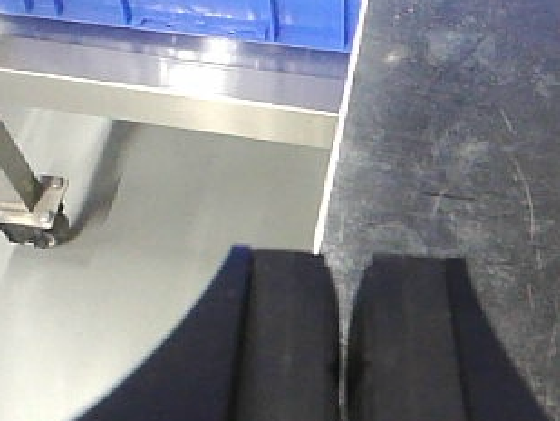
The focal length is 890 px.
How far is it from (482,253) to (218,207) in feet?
3.162

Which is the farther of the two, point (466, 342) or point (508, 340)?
point (508, 340)

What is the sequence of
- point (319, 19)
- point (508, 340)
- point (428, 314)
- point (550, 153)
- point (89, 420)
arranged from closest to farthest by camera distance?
1. point (89, 420)
2. point (428, 314)
3. point (508, 340)
4. point (550, 153)
5. point (319, 19)

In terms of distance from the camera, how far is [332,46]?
2.622 feet

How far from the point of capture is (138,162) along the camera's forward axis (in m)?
1.263

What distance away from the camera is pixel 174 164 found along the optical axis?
1258 millimetres

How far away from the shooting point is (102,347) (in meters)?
1.136

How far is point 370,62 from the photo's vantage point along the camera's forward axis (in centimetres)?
29.8

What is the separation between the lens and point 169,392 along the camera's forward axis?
9.0 cm

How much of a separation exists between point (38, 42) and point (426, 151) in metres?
0.612

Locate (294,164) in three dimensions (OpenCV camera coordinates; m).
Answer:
(0.020, -0.065, 1.246)

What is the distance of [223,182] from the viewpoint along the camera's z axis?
1238mm

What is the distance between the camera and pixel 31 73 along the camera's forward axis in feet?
2.623

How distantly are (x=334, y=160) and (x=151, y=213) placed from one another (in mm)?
960

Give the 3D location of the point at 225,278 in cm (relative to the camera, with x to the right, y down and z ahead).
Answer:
(-0.7, 0.8, 11.2)

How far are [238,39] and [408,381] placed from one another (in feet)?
2.412

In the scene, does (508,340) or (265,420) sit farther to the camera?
(508,340)

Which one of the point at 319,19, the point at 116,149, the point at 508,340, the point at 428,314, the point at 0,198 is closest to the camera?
the point at 428,314

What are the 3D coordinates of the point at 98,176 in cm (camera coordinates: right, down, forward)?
(-25.0, -4.8, 125.6)

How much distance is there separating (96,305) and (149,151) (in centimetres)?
23.3

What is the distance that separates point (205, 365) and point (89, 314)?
1095 mm

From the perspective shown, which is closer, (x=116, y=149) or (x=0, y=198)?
(x=0, y=198)

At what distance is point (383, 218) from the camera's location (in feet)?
0.897
